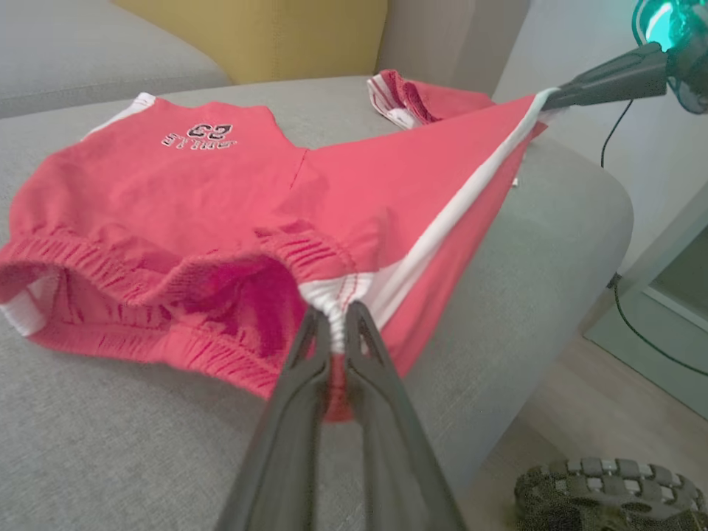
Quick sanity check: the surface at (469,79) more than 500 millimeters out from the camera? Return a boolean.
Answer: true
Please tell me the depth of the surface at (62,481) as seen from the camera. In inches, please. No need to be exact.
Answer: about 5 inches
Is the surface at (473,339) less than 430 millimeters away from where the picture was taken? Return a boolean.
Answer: true
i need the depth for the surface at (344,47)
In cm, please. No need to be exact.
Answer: about 73 centimeters
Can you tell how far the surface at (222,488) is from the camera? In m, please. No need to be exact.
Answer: about 0.15 meters
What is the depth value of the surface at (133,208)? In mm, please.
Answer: about 232 millimeters
